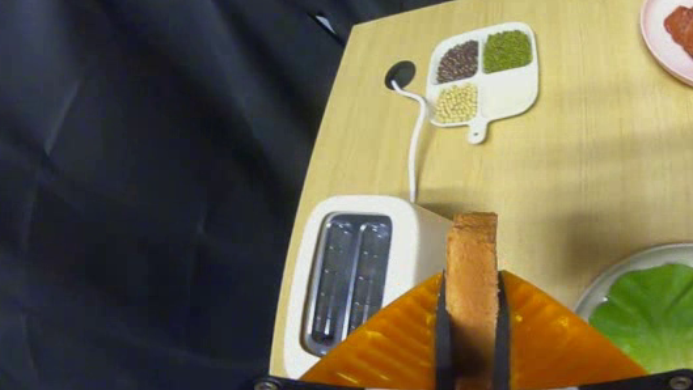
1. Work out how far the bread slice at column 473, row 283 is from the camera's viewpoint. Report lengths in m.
Its depth is about 0.126 m.
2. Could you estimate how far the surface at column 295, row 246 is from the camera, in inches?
Estimated at 26.6 in.
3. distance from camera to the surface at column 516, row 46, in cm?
Around 51.9 cm.
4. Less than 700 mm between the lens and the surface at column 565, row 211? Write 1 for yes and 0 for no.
1
